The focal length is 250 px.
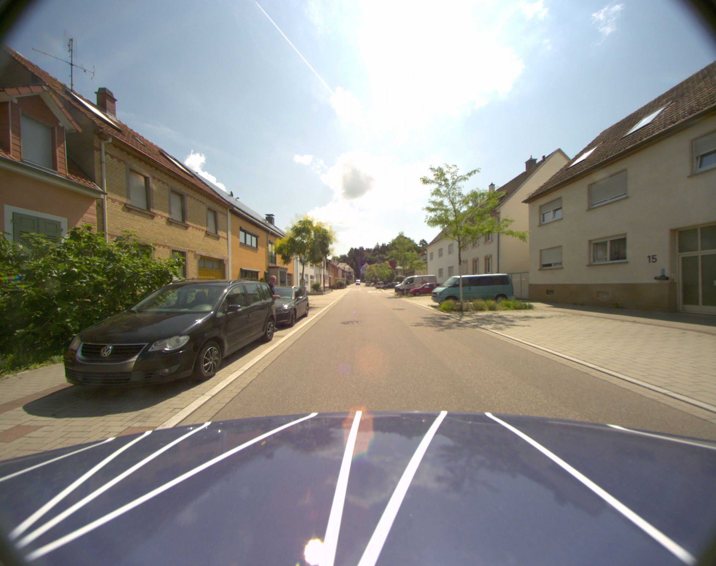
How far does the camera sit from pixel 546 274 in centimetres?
1584

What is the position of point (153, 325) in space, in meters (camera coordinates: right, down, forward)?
(-3.27, 0.63, 3.99)

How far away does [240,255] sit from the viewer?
1849 cm

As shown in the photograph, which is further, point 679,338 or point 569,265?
point 569,265

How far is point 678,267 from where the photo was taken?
31.3 feet

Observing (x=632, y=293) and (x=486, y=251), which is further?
(x=486, y=251)

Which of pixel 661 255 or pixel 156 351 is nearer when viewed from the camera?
pixel 156 351

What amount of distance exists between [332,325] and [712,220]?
13524mm

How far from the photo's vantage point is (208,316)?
4606 millimetres

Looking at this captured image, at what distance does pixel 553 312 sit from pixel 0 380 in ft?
57.2

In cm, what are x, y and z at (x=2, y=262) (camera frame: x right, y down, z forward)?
(-805, -53, 568)

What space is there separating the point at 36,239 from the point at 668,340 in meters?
17.2

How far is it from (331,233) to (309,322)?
8.10 m

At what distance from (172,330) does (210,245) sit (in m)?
13.1

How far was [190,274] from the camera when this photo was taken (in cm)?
1324

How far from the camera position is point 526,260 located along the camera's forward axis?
20.8 meters

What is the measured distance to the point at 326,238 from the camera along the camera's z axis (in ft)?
54.3

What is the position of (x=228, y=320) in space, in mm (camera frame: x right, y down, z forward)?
(-2355, 616, 4529)

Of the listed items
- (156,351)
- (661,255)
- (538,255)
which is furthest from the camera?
(538,255)

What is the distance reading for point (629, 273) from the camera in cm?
1096

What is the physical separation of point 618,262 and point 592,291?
1717mm

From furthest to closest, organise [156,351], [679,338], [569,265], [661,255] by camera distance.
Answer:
1. [569,265]
2. [661,255]
3. [679,338]
4. [156,351]

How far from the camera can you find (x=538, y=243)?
54.2 ft
